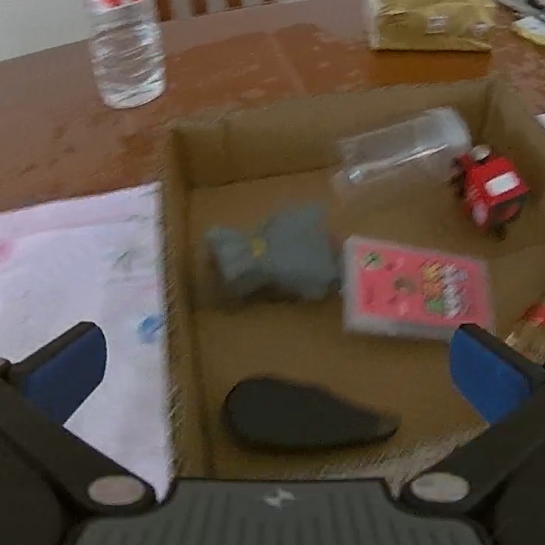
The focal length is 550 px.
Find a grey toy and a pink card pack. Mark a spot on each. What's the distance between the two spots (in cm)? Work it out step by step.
Grey toy: at (286, 257), depth ≈ 29.9 cm
Pink card pack: at (396, 290), depth ≈ 28.7 cm
Offset in the image plane ≈ 6.2 cm
Depth offset = 29.9 - 28.7 = 1.2 cm
Total distance = √(offset in the image plane² + depth offset²) = √(6.2² + 1.2²) = 6.3 cm
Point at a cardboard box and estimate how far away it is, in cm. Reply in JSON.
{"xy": [237, 167], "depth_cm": 39.2}
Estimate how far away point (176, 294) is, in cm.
26.7
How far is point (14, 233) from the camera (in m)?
0.385
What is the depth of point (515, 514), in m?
0.052
